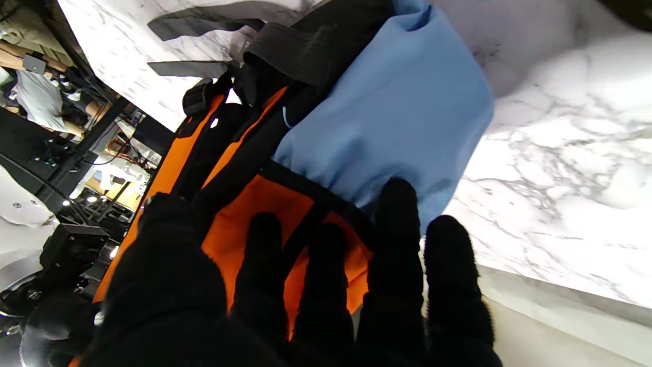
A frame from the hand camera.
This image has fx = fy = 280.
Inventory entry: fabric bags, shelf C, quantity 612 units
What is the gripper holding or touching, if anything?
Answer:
An orange, black and blue fabric bag
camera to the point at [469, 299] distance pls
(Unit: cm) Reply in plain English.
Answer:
The point at [469, 299] sits 10.3 cm from the camera.
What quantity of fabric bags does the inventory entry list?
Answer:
The entry lists 612 units.
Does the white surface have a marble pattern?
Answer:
Yes, the white surface has grey marble-like veins.
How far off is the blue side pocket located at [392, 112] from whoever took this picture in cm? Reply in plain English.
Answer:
Measured from the camera, the blue side pocket located at [392, 112] is 12.8 cm away.
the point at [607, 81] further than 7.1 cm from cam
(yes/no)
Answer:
yes
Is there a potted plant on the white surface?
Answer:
No, none is visible.
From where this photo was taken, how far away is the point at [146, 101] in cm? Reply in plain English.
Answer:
The distance from the camera to the point at [146, 101] is 71.4 cm.
